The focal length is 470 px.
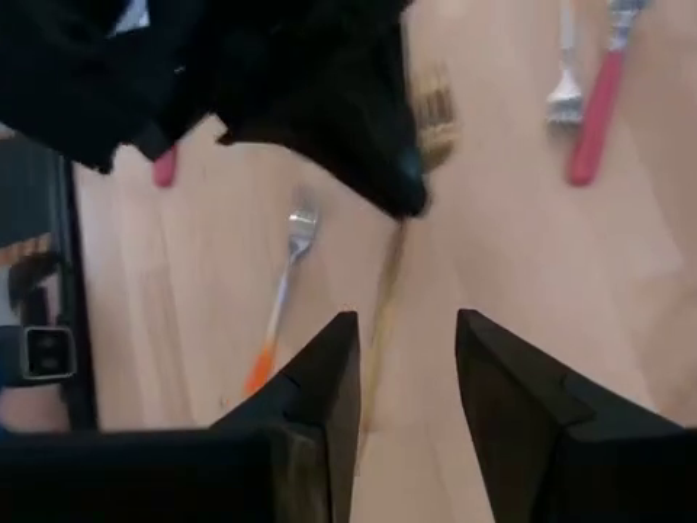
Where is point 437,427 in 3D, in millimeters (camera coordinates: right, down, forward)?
(62, 115, 323)

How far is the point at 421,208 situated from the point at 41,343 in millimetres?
356

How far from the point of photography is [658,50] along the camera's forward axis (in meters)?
0.322

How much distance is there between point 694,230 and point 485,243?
0.432 feet

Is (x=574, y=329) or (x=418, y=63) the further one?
(x=418, y=63)

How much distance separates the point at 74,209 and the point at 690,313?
51.6cm

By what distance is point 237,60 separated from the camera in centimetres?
14.9

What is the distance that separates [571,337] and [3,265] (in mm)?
518

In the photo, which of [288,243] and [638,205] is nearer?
[638,205]

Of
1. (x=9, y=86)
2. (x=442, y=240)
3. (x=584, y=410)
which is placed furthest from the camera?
(x=442, y=240)

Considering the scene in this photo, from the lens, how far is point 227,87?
0.158m

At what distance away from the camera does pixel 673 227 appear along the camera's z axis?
30.1 cm

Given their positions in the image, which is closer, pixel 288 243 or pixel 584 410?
pixel 584 410

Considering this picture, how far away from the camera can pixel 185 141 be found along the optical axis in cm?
43.1

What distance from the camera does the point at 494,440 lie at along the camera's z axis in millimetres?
81

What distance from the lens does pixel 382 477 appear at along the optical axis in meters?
0.329

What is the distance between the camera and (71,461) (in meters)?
0.035

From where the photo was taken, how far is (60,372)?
0.392m

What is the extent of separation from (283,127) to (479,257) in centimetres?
20.8

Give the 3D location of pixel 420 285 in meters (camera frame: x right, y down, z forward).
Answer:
(0.053, 0.018, 0.344)

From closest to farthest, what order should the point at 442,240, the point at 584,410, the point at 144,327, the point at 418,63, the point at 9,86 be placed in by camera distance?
the point at 584,410 < the point at 9,86 < the point at 442,240 < the point at 418,63 < the point at 144,327

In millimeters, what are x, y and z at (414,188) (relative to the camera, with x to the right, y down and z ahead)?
(25, -28, 176)

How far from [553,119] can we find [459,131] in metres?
0.067
